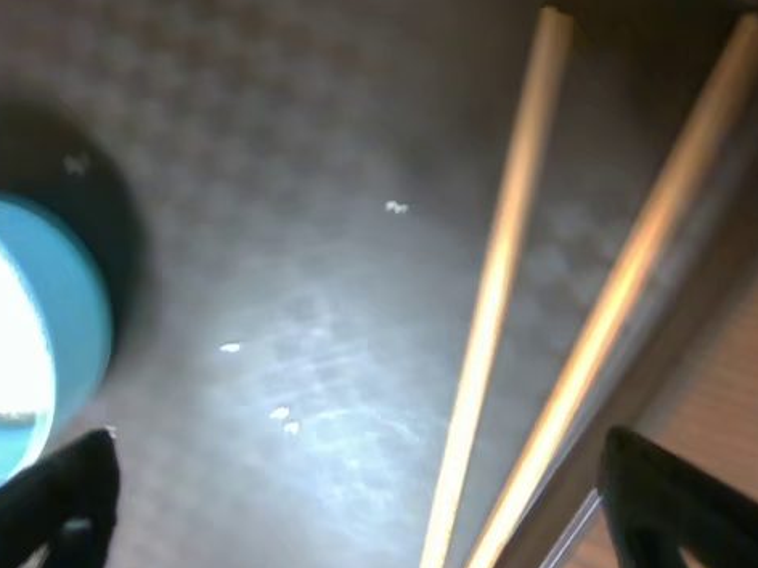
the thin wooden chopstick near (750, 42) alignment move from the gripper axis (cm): right by 11.0, then up by 7.2
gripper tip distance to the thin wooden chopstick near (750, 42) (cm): 16.1
